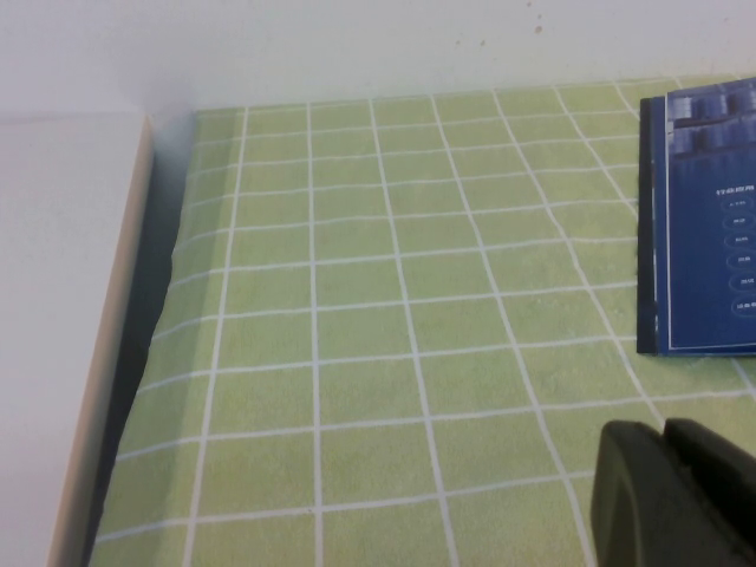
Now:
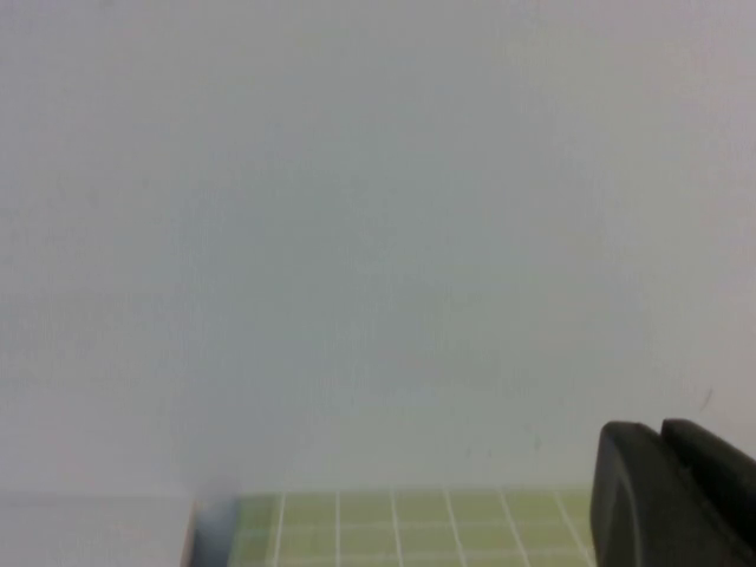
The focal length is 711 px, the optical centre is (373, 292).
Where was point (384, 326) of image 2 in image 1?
out of view
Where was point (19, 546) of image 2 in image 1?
out of view
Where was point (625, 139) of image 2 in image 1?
out of view
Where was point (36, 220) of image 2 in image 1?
out of view
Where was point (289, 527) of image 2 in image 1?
[255, 136]
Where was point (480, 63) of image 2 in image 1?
out of view
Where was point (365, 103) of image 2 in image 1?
out of view
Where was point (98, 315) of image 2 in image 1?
out of view
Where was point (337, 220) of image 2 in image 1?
out of view
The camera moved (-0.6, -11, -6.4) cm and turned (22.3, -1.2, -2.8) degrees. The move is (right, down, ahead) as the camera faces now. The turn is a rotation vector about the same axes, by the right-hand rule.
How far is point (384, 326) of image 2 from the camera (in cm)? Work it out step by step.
Same point in image 1: out of view, so can't triangulate
Depth by eye ≈ 59.8 cm
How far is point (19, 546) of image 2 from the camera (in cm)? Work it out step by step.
Same point in image 1: out of view, so can't triangulate
Depth by eye ≈ 60.5 cm
